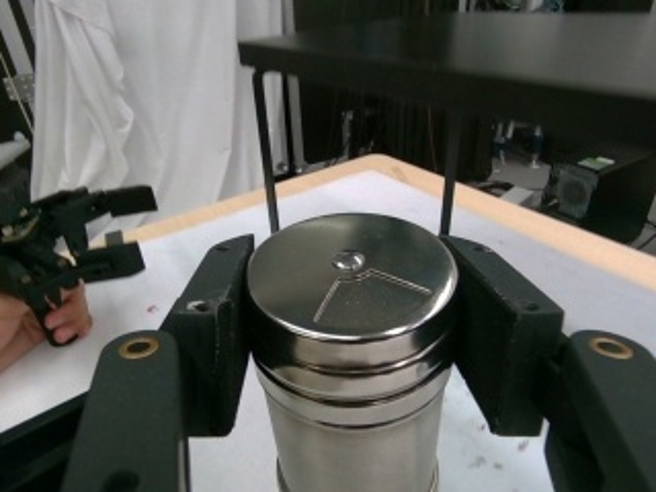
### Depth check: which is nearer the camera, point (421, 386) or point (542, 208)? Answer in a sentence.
Point (421, 386) is closer to the camera.

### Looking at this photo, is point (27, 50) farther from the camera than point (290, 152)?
No.

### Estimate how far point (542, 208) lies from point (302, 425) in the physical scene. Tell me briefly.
About 5.8 ft.

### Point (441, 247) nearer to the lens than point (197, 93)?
Yes.

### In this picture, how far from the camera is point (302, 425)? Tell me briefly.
Depth: 0.3 ft.

